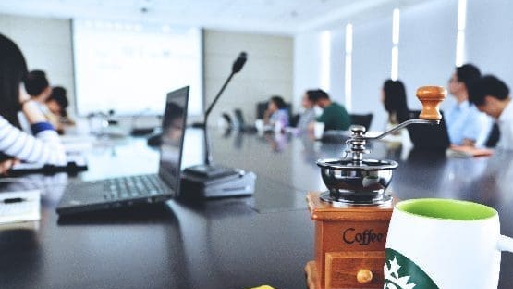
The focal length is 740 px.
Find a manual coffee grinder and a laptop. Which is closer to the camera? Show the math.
Manual coffee grinder: at (356, 216), depth: about 70.4 cm
Laptop: at (138, 182), depth: about 120.0 cm
Comparison: 70.4 < 120.0
Closer: manual coffee grinder
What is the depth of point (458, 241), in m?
0.62
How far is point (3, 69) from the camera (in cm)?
163.2
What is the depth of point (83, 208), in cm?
103.4
